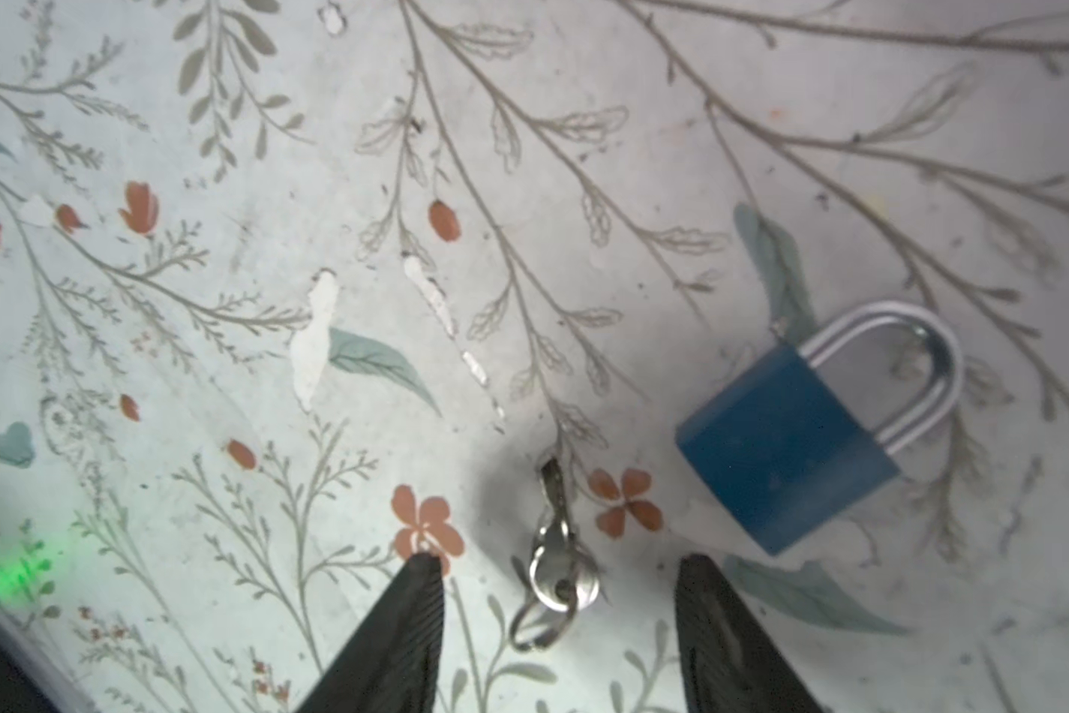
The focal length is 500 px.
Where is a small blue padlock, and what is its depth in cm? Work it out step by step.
Location: (777, 445)
Edges: (721, 501), (945, 325)
Apparent size = √((945 - 721)² + (501 - 325)²) = 285 px
Physical size ≈ 4.4 cm
Distance = focal length × physical size / apparent size = 500 × 4.4 / 285 = 7.7 cm
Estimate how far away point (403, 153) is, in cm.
10.0
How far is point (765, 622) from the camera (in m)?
0.095
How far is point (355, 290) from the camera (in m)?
0.108
